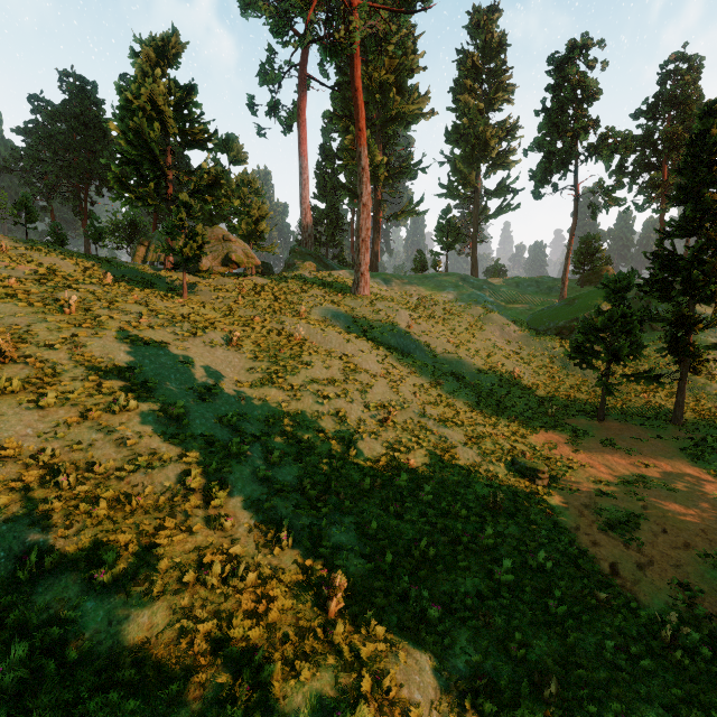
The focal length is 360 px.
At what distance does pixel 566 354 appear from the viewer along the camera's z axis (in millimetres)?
22969

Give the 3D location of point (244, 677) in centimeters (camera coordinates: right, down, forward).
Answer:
(-169, 473, 532)

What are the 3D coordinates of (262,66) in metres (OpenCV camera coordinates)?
(-12.53, -38.18, 46.91)

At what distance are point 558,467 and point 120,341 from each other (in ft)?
63.8

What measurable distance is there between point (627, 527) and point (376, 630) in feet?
36.7

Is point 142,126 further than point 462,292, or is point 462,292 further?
point 462,292

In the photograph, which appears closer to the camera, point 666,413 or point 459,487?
point 459,487

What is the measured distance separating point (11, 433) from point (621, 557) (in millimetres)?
17669

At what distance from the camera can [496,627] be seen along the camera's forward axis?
317 inches

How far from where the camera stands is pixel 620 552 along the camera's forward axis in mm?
11883

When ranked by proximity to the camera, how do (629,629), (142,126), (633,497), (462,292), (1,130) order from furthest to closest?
(1,130) → (462,292) → (142,126) → (633,497) → (629,629)

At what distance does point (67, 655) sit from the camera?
5305 millimetres

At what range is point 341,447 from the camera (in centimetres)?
1393

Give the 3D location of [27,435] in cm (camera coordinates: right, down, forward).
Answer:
(-789, 183, 855)

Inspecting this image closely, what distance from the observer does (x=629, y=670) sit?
24.6 ft

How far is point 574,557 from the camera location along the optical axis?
11188mm

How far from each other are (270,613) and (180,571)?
1.89m

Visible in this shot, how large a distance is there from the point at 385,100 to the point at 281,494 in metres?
54.3

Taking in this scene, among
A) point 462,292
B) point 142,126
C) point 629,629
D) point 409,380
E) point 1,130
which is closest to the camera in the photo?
point 629,629

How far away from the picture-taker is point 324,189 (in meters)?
60.0

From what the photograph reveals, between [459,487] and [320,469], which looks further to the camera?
[459,487]

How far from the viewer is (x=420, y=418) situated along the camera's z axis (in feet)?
57.5

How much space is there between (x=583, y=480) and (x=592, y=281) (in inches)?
1448
